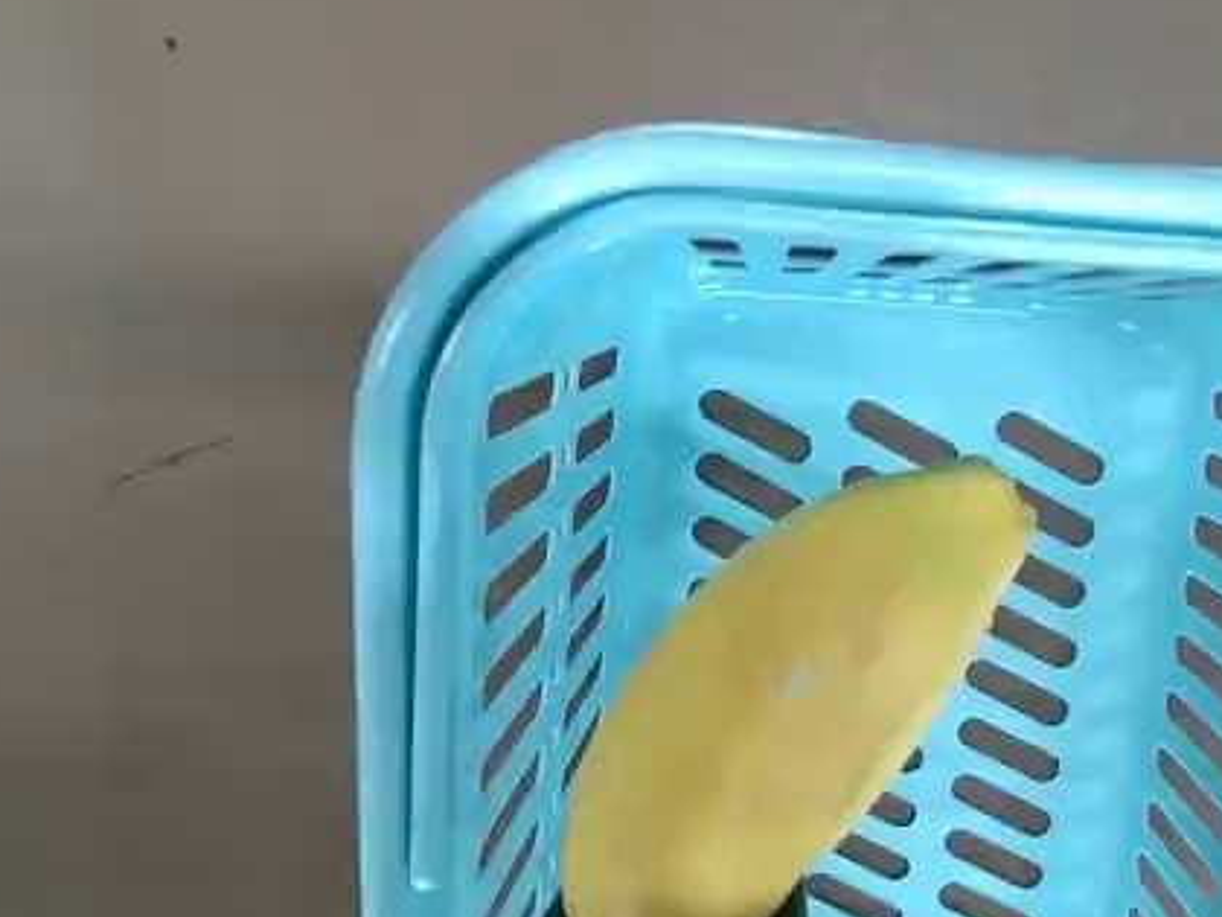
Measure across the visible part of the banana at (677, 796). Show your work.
Actual span ≈ 2.9 cm
Edges: (590, 756), (814, 860)
Apparent span = √((814 − 590)² + (860 − 756)²) = 247 px
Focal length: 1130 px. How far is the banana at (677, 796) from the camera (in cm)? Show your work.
Depth = focal length × actual span / apparent span = 1130 × 2.9 / 247 = 13.3 cm
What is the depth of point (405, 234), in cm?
30.2
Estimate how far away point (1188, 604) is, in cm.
30.2
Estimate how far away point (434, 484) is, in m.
0.17
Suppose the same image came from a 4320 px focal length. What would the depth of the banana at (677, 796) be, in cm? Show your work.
Depth = focal length × actual span / apparent span = 4320 × 2.9 / 247 = 50.7 cm
